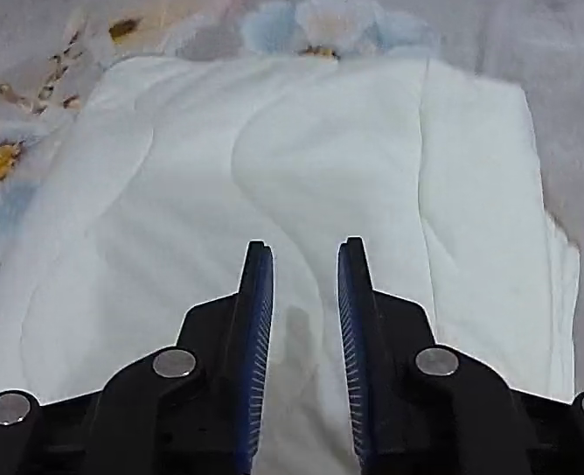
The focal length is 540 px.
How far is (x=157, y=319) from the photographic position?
0.18m

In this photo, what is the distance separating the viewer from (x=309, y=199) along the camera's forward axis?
195 mm

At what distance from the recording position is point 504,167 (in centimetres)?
20.4

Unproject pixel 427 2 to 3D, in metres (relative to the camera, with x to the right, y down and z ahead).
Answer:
(0.123, -0.208, 0.442)

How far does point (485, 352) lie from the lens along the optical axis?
16.1 cm

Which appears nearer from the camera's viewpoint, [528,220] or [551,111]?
[528,220]

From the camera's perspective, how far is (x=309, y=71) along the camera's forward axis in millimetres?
248

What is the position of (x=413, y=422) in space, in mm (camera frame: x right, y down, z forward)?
(17, 28, 75)

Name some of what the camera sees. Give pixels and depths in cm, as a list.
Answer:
- comforter [289, 169]: 20.6 cm

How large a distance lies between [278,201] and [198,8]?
14.26 inches

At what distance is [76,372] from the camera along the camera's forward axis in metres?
0.17

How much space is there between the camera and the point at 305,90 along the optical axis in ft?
0.77

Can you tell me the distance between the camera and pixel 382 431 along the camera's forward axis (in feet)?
0.24

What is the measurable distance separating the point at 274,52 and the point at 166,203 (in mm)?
275

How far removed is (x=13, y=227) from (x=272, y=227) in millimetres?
293

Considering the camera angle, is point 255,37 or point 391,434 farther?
point 255,37

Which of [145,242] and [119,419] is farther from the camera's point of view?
[145,242]

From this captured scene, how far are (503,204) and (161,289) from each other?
0.422ft
